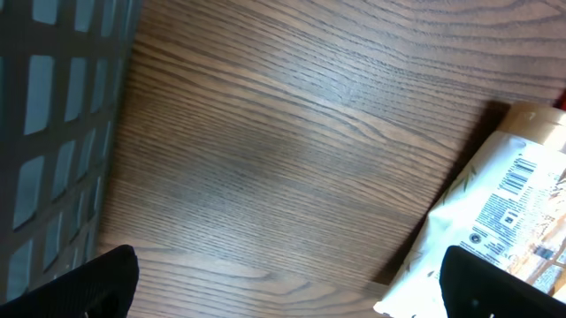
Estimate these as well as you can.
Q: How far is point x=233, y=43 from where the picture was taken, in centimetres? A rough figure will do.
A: 21
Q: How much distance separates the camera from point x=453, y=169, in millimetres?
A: 249
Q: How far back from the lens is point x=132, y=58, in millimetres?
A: 202
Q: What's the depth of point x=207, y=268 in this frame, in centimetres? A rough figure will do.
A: 26
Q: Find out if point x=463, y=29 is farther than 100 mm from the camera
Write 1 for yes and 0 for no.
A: 1
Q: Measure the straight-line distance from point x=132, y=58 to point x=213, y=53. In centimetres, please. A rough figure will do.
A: 6
